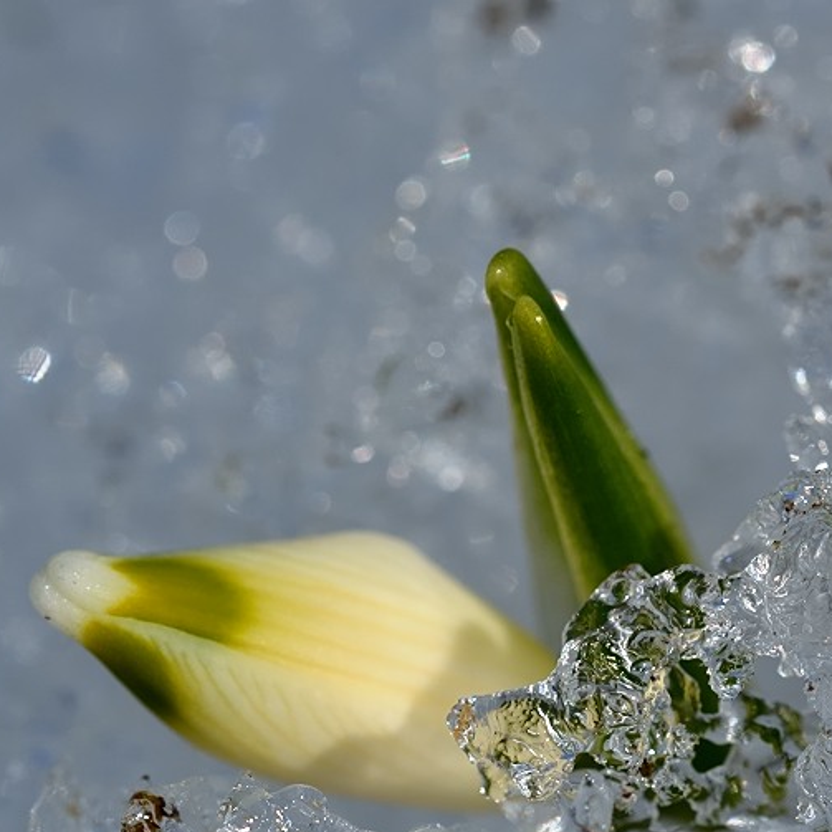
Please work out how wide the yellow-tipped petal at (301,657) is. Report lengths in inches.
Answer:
0.4 in
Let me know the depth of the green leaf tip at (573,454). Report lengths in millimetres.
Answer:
87 mm
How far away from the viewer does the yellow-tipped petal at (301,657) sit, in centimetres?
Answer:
8.8 cm
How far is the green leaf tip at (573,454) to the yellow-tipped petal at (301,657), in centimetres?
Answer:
1.2 cm
